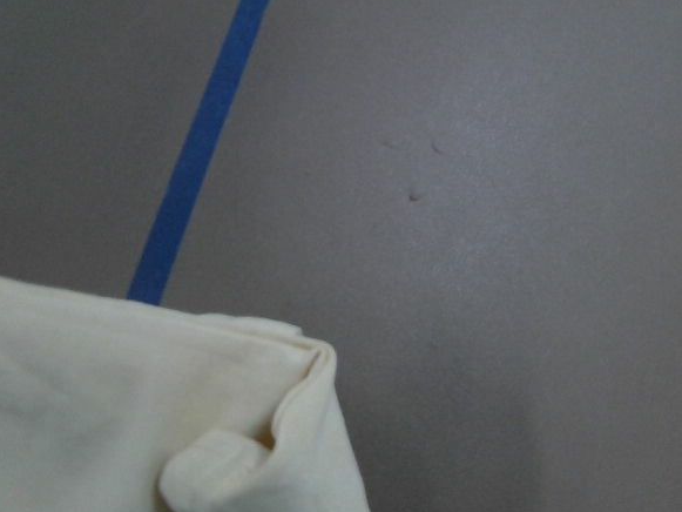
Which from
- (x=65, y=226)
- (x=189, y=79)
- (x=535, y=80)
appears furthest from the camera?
(x=535, y=80)

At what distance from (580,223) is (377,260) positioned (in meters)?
0.077

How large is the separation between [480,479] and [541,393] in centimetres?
3.4

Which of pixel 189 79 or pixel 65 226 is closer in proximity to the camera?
pixel 65 226

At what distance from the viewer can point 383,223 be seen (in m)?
0.182

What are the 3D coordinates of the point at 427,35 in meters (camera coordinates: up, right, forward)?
(0.084, 0.033, 0.208)

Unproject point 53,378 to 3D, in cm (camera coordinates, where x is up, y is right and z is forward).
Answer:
(-2.8, -6.7, 12.5)

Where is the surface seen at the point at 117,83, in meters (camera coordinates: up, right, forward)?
(0.058, -0.075, 0.181)

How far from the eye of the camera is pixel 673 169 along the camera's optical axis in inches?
8.21

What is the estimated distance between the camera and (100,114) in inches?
6.98

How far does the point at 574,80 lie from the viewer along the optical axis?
0.698 feet

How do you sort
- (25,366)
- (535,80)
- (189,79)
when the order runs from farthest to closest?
(535,80) > (189,79) > (25,366)

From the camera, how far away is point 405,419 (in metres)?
0.163

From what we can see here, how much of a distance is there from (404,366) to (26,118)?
0.144 m

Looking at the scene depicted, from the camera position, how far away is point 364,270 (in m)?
0.176

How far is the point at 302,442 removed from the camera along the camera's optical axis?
12.6 cm

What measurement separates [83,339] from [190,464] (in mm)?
39

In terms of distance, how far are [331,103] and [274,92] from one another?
0.067 feet

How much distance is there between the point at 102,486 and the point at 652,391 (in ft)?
0.553

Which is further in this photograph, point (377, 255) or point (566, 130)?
point (566, 130)

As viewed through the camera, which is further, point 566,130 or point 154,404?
point 566,130

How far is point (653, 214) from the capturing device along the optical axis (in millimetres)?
201

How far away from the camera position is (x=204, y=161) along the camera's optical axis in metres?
0.178
